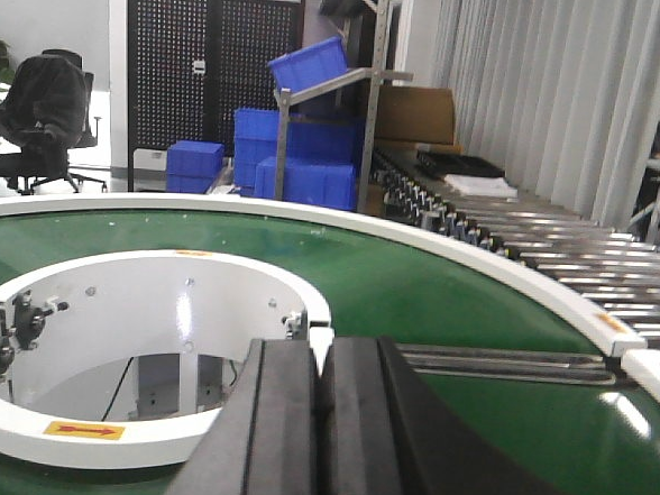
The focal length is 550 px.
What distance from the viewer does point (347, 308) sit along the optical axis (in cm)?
110.1

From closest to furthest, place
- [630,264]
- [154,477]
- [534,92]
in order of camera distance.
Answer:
1. [154,477]
2. [630,264]
3. [534,92]

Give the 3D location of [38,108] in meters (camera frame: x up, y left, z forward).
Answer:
(0.919, 1.920, 3.630)

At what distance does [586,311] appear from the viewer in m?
1.10

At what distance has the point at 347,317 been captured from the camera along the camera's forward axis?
1.06 m

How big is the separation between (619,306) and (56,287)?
1.22 m

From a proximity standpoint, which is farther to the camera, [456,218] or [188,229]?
[456,218]

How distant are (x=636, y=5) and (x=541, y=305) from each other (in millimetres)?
1602

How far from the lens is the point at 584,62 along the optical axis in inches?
96.09

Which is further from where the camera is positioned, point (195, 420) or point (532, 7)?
point (532, 7)

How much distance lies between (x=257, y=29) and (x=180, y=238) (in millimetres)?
3254

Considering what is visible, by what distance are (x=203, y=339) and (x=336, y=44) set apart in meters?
1.78

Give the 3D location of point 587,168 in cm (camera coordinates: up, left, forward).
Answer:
(33.6, -109.6, 240.1)

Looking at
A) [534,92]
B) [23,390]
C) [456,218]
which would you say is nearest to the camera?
[23,390]

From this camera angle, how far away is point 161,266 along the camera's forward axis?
1176mm

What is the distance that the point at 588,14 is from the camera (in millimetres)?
2471

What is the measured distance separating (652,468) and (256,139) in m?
3.09

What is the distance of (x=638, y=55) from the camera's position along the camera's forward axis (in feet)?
7.01

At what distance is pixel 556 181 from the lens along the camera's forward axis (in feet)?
8.49

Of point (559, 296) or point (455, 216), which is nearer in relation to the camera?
point (559, 296)

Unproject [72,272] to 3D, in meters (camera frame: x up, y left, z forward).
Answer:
(-0.047, 0.494, 1.063)

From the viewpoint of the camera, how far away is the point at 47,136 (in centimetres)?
357.9

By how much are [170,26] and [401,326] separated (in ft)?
12.79
